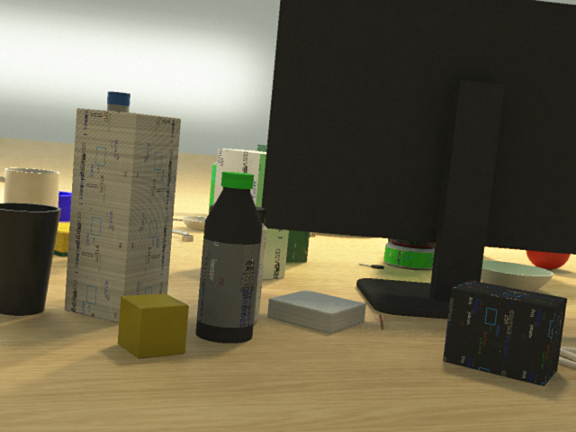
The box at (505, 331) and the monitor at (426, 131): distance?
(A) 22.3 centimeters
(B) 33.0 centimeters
B
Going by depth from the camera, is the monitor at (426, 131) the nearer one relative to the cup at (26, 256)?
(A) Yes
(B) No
B
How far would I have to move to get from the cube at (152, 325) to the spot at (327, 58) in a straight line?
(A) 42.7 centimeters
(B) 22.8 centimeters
A
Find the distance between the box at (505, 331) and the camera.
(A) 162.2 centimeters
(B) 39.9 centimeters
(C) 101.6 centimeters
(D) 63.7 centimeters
D
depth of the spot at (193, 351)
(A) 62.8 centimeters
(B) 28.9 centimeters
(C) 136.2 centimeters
A
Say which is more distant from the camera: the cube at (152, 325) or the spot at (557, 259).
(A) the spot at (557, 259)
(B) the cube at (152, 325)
A
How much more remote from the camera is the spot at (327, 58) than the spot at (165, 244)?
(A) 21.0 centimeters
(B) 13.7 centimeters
B
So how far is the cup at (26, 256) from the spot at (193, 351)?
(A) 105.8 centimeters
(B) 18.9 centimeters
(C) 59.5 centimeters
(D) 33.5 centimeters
B
